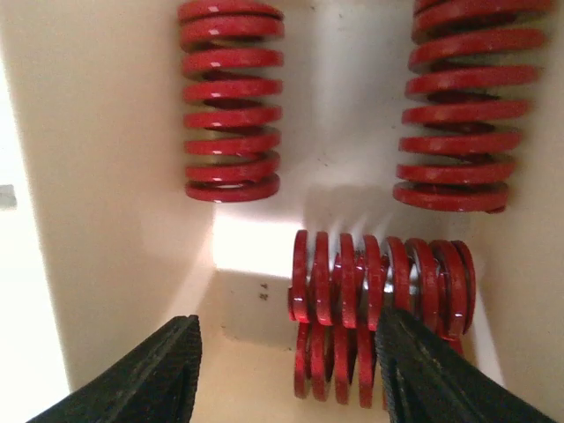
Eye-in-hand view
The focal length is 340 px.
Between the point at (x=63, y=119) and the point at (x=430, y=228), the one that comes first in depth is the point at (x=63, y=119).
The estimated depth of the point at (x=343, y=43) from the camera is 107 mm.
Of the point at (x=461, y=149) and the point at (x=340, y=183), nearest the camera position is the point at (x=461, y=149).
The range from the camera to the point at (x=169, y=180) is 100 mm.
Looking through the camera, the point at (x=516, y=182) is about 89 mm away.
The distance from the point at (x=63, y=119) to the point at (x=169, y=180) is 37 mm.
